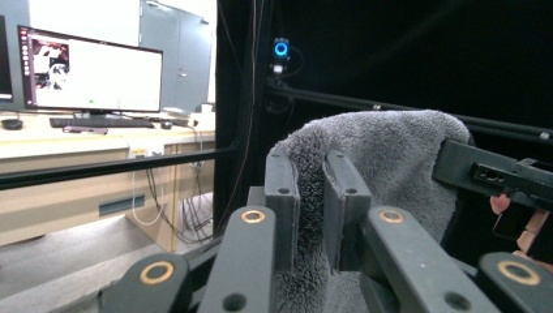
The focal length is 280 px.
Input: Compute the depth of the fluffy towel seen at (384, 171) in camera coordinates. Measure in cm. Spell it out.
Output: fifteen centimetres
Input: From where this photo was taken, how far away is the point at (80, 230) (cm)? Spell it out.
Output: one hundred seventy-seven centimetres
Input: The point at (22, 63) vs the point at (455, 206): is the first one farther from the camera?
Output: yes
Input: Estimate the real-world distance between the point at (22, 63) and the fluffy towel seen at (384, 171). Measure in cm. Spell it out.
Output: one hundred sixty-eight centimetres
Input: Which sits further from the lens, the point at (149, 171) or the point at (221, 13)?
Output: the point at (149, 171)
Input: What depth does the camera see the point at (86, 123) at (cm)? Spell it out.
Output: one hundred thirty-three centimetres
